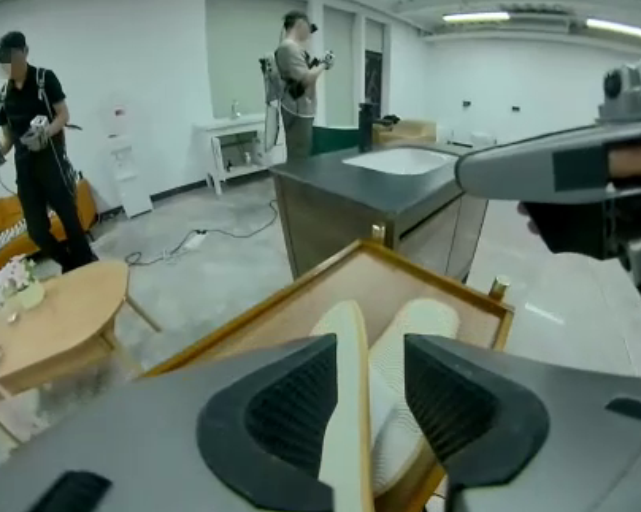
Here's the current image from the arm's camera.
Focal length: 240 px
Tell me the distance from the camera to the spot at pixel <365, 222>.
Approx. 0.48 m
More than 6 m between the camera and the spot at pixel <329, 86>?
No
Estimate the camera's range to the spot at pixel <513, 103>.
Approx. 3.07 m
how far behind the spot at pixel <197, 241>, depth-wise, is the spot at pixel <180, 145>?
Approx. 0.69 m
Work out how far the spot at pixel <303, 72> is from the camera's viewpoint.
Approx. 1.40 m
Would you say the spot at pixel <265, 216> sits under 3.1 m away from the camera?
Yes
